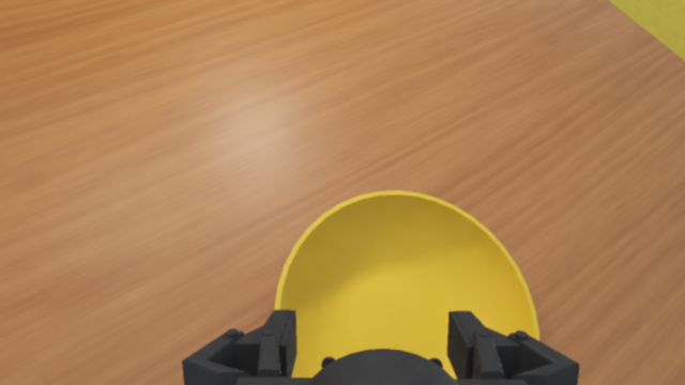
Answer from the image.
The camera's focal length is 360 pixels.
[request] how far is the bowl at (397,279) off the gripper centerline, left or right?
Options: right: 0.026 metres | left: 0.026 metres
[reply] right: 0.026 metres
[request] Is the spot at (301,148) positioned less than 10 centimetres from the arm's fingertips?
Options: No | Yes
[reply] No
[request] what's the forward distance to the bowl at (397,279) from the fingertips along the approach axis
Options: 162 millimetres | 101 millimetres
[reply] 101 millimetres
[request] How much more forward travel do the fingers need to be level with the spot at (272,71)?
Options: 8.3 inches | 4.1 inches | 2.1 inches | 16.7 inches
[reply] 8.3 inches
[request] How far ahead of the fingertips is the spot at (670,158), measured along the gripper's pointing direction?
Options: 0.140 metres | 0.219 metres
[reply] 0.219 metres
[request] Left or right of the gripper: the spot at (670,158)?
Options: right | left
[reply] right
